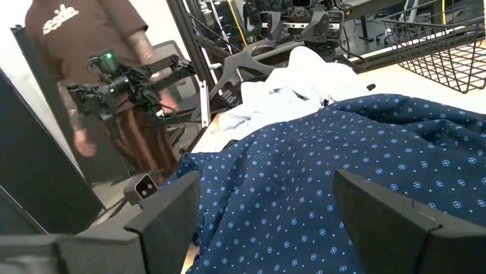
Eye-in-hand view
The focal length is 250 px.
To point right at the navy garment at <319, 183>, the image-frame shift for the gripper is down.
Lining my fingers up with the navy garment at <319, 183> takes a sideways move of 2.1 inches to the right.
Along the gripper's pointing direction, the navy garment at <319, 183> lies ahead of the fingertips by 3.8 inches.
